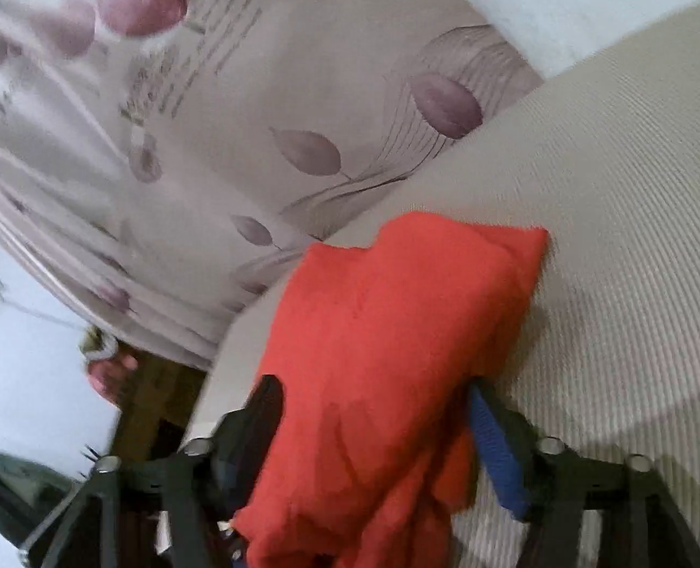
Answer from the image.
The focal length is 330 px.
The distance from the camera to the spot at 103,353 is 1085 millimeters.
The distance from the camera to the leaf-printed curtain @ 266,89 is 284 millimeters.
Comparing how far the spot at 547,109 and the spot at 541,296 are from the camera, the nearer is the spot at 541,296.
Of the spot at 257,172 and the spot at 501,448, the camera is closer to the spot at 501,448.
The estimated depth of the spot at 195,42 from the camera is 241 millimeters.
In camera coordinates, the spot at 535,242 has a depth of 142 millimeters.
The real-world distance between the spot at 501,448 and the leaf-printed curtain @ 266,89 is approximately 342 millimeters.
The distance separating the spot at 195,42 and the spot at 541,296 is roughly 367 millimeters.
